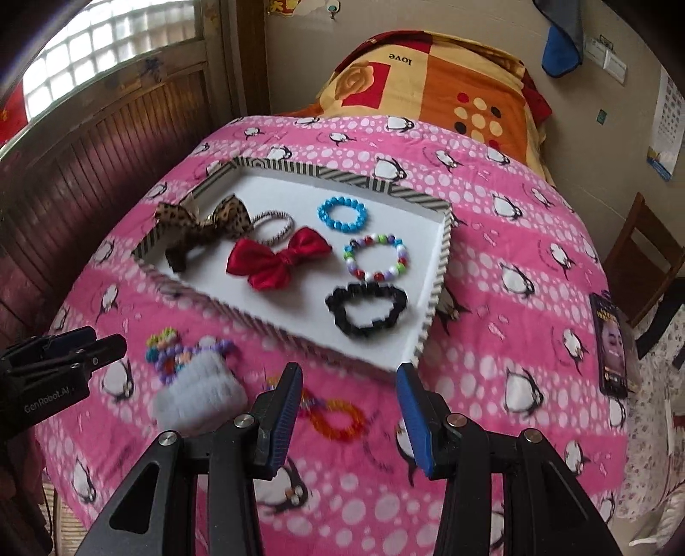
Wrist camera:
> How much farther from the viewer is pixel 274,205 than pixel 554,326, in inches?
3.2
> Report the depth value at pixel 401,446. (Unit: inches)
7.3
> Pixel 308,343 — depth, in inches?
7.8
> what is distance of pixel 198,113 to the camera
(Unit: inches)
19.5
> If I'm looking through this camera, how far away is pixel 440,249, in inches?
10.7
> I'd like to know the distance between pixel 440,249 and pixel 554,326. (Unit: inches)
6.9
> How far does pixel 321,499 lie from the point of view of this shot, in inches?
6.3
